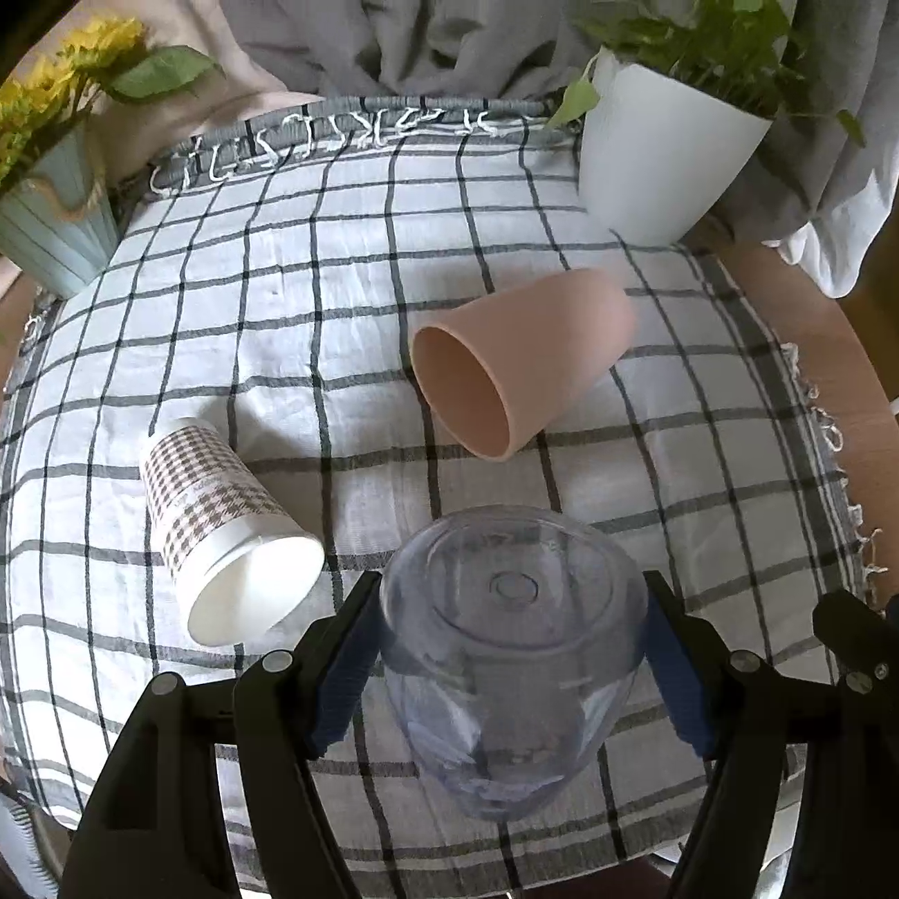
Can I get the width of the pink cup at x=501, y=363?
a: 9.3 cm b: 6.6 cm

b: 6.6 cm

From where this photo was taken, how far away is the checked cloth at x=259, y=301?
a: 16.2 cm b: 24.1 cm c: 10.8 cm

b: 24.1 cm

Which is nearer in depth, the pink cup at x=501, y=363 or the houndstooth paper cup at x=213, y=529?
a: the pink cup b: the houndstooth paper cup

b: the houndstooth paper cup

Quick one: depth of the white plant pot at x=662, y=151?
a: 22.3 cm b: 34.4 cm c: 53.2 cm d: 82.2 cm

a: 22.3 cm

